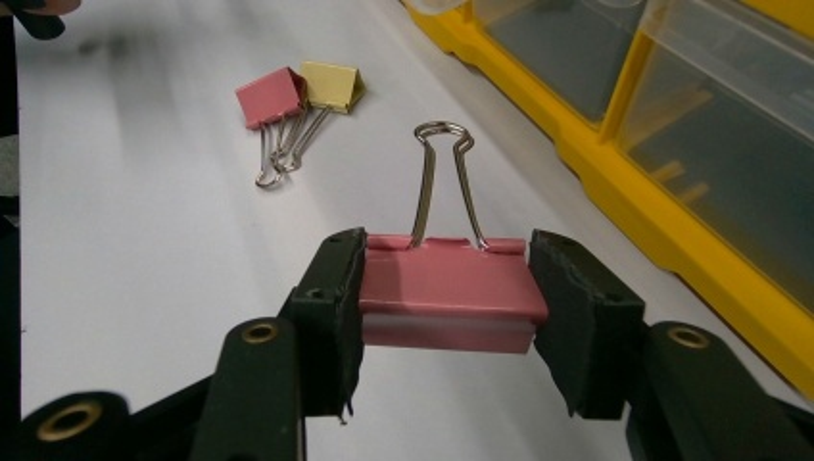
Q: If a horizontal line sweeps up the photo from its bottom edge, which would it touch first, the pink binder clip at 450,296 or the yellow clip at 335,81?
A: the pink binder clip
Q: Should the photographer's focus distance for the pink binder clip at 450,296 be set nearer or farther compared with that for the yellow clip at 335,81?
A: nearer
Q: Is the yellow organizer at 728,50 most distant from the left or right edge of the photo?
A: left
